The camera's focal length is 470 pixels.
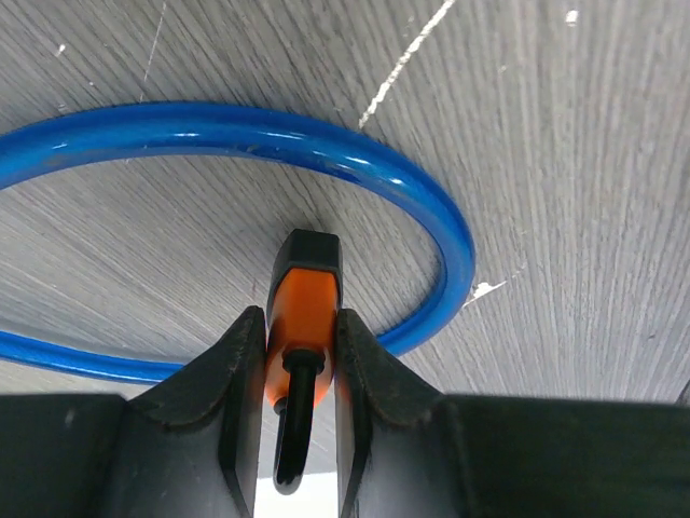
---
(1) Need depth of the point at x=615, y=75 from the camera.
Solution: 0.117 m, roughly.
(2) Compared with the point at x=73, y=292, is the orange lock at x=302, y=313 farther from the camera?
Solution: no
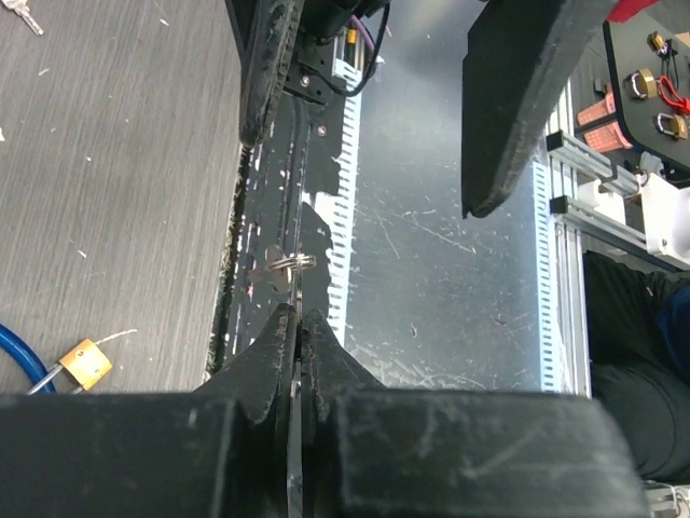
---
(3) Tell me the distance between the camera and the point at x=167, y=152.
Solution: The camera is 0.401 m from the point at x=167, y=152.
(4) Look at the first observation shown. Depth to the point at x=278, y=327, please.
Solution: Around 0.125 m.
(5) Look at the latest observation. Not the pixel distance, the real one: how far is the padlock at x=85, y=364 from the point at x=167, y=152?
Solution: Somewhere around 0.192 m.
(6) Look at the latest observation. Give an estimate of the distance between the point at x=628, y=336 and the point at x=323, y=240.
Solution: They're about 0.733 m apart.
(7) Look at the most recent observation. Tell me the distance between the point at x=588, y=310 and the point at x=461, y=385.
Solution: About 0.472 m apart.
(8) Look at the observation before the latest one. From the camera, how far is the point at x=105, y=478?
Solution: The depth is 0.036 m.
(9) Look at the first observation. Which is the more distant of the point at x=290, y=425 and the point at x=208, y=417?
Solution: The more distant is the point at x=290, y=425.
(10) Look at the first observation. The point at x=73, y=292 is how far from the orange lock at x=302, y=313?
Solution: Close to 0.116 m.
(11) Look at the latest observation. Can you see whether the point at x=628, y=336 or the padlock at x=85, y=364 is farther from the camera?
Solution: I'd go with the point at x=628, y=336.
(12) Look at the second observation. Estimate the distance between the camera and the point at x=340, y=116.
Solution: 0.530 m from the camera.
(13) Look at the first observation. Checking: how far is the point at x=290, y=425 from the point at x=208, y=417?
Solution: Roughly 0.052 m in a straight line.
